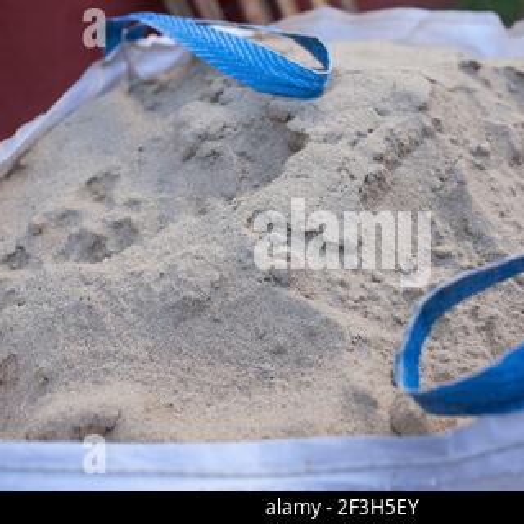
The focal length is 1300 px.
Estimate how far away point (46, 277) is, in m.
1.428
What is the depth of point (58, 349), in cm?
135.1
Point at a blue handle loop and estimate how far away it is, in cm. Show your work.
Location: (234, 53)
Opposite edges: (110, 18), (328, 77)
Size in pixels = √((328 − 110)² + (77 − 18)²) = 226 px
Real size ≈ 27.0 cm
Distance from the camera = focal length × real size / size in pixels = 1300 × 27.0 / 226 = 155.3 cm
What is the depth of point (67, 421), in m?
1.267
